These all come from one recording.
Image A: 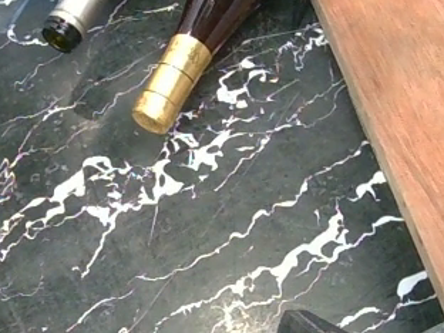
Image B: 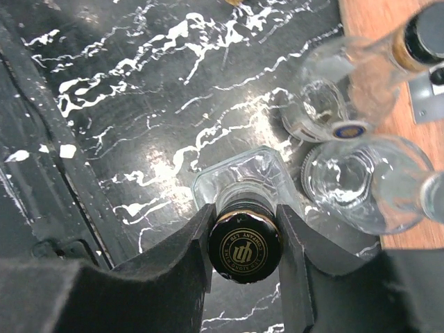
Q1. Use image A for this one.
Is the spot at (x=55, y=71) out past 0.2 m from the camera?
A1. Yes.

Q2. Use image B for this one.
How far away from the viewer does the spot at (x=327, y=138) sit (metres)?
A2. Roughly 0.277 m.

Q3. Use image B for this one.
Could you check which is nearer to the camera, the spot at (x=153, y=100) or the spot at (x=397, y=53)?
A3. The spot at (x=397, y=53).

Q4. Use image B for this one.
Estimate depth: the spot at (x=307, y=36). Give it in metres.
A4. Roughly 0.384 m.

